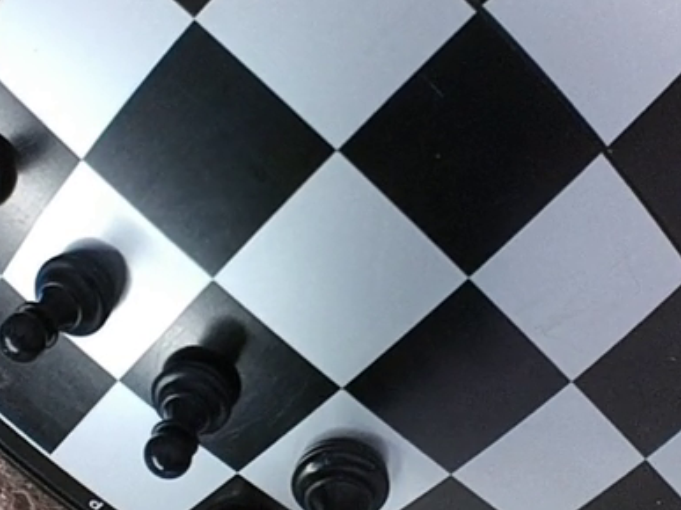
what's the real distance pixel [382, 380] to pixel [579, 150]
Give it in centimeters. approximately 5 cm
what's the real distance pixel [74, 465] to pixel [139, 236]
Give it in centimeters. approximately 6 cm
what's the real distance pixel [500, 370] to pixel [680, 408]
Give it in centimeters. approximately 4 cm
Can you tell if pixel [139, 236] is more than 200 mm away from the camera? no
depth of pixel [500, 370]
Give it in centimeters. approximately 11 cm
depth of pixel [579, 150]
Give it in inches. approximately 4 in
